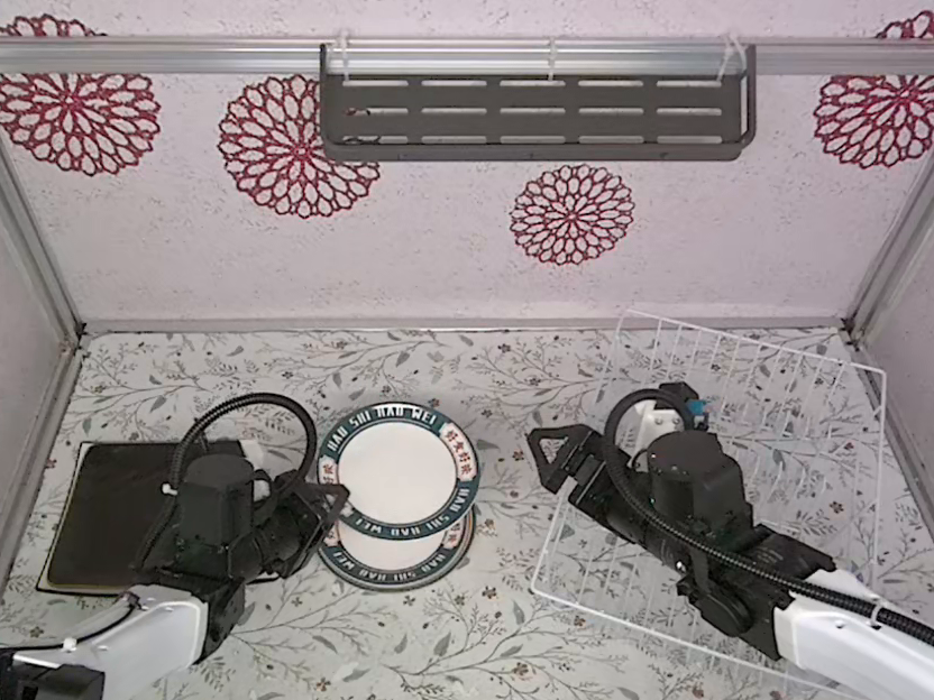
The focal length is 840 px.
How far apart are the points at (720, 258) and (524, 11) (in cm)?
47.3
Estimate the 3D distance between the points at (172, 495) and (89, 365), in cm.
57.3
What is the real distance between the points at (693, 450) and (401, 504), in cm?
37.0
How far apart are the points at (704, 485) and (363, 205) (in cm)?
67.4
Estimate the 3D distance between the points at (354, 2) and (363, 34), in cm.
3.5
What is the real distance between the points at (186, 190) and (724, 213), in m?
0.726
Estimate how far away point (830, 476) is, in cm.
107.9
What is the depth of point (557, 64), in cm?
94.1
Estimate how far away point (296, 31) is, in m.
0.938
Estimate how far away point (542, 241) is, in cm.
118.3
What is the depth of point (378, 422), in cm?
96.5
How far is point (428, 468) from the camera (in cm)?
94.6
